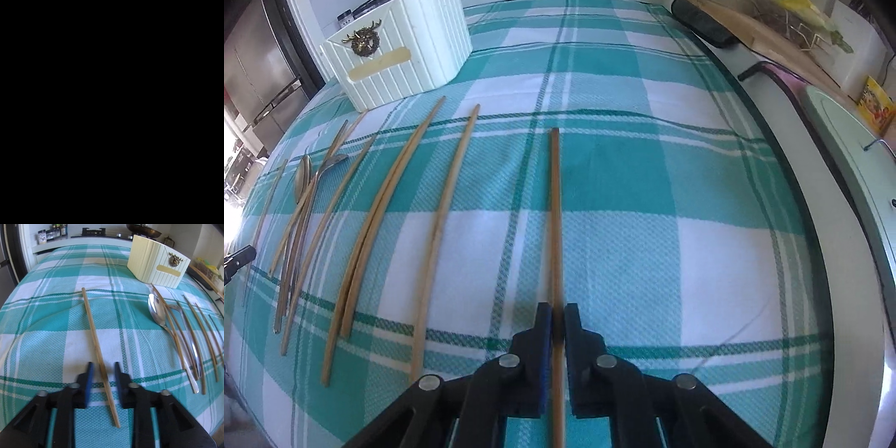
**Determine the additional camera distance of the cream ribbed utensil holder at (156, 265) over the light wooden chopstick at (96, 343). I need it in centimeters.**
approximately 6.4 centimetres

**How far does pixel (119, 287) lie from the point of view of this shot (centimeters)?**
approximately 22.2 centimetres

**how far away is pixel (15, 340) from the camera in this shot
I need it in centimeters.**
approximately 11.9 centimetres

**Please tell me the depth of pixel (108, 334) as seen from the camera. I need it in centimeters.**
approximately 15.3 centimetres

